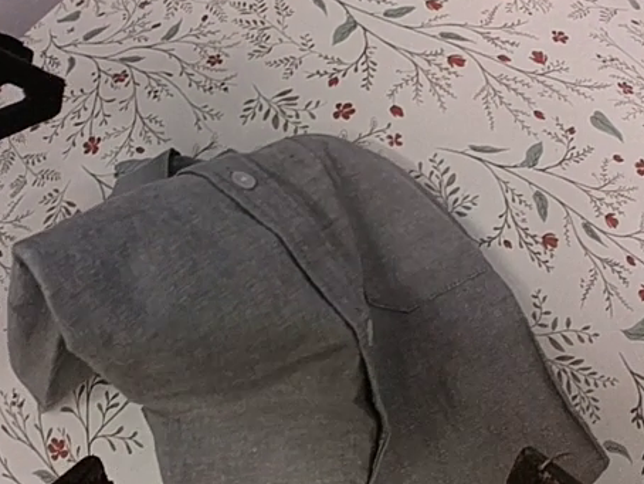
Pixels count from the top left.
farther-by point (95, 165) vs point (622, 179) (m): 0.048
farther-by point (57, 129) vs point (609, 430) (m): 0.136
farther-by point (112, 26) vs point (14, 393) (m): 0.146
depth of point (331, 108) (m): 0.352
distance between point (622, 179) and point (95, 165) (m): 0.404
